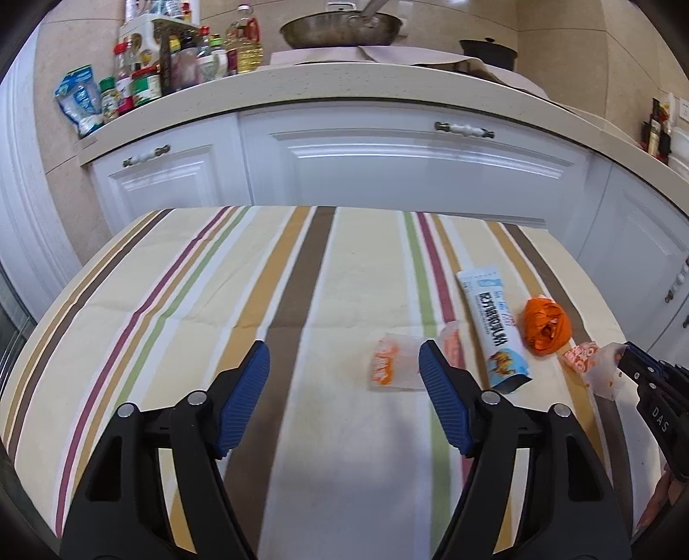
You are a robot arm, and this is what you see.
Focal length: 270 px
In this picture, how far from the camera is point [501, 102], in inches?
roughly 13.1 in
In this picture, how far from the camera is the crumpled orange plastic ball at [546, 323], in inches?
roughly 6.5 in
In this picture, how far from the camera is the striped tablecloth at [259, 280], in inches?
roughly 10.2 in
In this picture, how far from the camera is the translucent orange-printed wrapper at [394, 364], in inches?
roughly 6.1 in
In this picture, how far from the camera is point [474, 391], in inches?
roughly 3.0 in
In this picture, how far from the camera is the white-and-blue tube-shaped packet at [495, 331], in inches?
roughly 6.8 in
